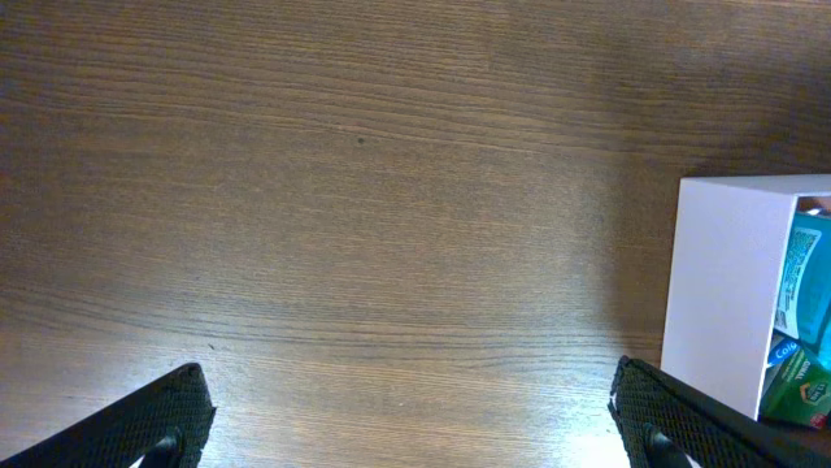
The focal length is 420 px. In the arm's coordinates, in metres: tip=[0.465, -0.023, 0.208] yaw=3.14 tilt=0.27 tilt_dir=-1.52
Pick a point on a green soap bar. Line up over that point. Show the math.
Green soap bar: at (797, 381)
Going straight down, the gripper lands at: (421, 225)
Offset right in the picture ≈ 0.269 m
Offset up in the picture ≈ -0.106 m
Picture right, in the arm's axes = (cos(yaw), sin(yaw)) = (cos(3.14), sin(3.14)) = (-1.000, 0.002)
Picture up, in the arm's axes = (-sin(yaw), cos(yaw)) = (-0.002, -1.000)
Move = offset right × picture right + offset up × picture up = 0.269 × (-1.000, 0.002) + (-0.106) × (-0.002, -1.000) = (-0.269, 0.107) m
Goal = tip + move = (0.465, -0.023) + (-0.269, 0.107) = (0.196, 0.084) m
Length of the move = √((-0.269)² + 0.107²) = 0.289 m
Lined up before moving (within 0.02 m)? 0.289 ≥ 0.02, so no
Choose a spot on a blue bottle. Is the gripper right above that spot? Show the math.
Blue bottle: at (803, 313)
Going straight down, the gripper lands at: (421, 225)
Offset right in the picture ≈ 0.195 m
Offset up in the picture ≈ -0.027 m
Picture right, in the arm's axes = (cos(yaw), sin(yaw)) = (cos(3.14), sin(3.14)) = (-1.000, 0.002)
Picture up, in the arm's axes = (-sin(yaw), cos(yaw)) = (-0.002, -1.000)
Move = offset right × picture right + offset up × picture up = 0.195 × (-1.000, 0.002) + (-0.027) × (-0.002, -1.000) = (-0.195, 0.027) m
Goal = tip + move = (0.465, -0.023) + (-0.195, 0.027) = (0.270, 0.004) m
Length of the move = √((-0.195)² + 0.027²) = 0.197 m
Lined up (within 0.02 m)? 0.197 ≥ 0.02, so no
